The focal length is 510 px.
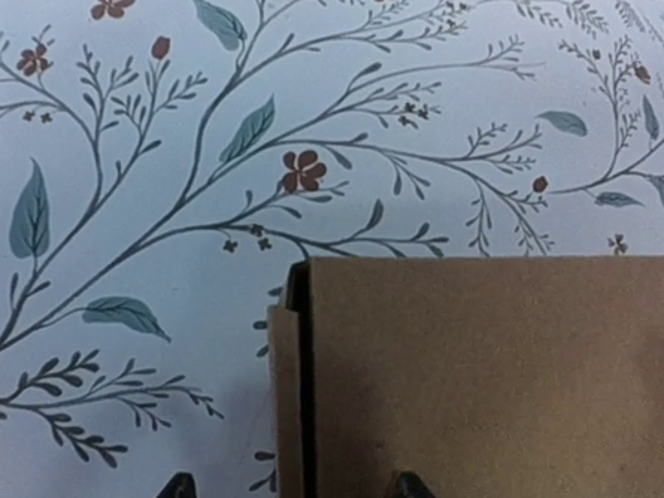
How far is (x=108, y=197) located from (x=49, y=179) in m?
0.021

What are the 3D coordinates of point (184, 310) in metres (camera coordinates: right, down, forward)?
(-0.044, 0.018, 0.145)

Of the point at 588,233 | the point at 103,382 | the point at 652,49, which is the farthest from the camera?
the point at 652,49

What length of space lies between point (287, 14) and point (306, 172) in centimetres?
6.4

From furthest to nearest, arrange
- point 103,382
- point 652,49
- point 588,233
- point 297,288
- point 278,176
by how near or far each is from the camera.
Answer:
point 652,49 > point 588,233 > point 278,176 > point 103,382 > point 297,288

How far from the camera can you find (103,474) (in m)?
0.130

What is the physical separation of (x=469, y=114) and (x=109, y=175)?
13.0 centimetres

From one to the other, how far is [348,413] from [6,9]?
0.183 m

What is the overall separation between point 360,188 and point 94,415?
110mm

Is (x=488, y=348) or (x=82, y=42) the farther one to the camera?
(x=82, y=42)

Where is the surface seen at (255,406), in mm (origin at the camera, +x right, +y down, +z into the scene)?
(-22, 47, 144)

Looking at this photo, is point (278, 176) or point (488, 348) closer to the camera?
point (488, 348)

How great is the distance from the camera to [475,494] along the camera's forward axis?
0.332 ft

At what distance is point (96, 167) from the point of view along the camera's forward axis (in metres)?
0.147

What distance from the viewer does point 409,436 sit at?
3.96 inches

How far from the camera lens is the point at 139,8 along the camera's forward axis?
0.162m

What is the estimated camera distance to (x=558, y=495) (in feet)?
0.349

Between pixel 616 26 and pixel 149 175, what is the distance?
0.238m

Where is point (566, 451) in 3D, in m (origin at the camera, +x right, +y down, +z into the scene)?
(0.058, 0.049, 0.109)

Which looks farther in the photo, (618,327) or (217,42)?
(217,42)

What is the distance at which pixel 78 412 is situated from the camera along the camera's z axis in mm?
132

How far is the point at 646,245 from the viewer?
0.636 feet

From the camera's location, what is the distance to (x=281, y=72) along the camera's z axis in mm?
169
